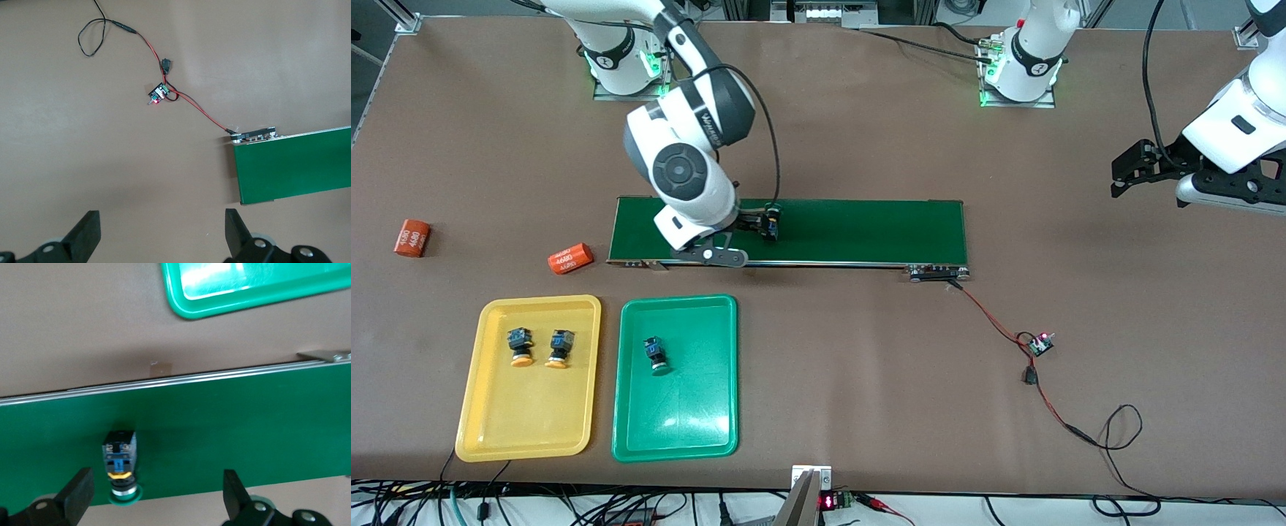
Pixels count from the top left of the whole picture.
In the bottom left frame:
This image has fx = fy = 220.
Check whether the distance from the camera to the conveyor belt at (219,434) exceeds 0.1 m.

yes

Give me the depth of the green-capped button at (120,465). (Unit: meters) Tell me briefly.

I'd estimate 0.228 m.

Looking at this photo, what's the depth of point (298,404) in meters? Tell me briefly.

The camera is 0.249 m from point (298,404).

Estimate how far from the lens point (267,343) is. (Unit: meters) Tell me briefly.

About 0.293 m.

